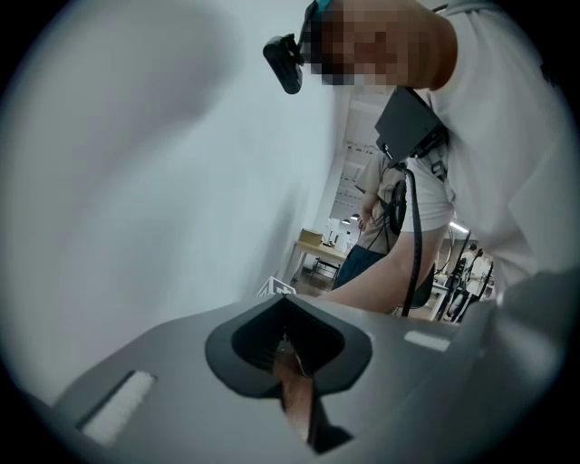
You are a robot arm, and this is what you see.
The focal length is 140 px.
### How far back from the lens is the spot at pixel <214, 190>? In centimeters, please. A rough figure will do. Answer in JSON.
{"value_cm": 24}

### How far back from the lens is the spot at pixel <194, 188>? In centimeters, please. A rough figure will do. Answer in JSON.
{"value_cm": 20}

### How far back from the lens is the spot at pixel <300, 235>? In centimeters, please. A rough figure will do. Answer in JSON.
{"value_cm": 124}

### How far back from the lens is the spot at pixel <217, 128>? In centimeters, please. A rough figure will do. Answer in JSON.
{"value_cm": 19}

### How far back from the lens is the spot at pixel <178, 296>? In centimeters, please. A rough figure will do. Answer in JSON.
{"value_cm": 21}

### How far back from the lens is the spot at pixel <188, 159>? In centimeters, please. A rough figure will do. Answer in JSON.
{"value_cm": 17}

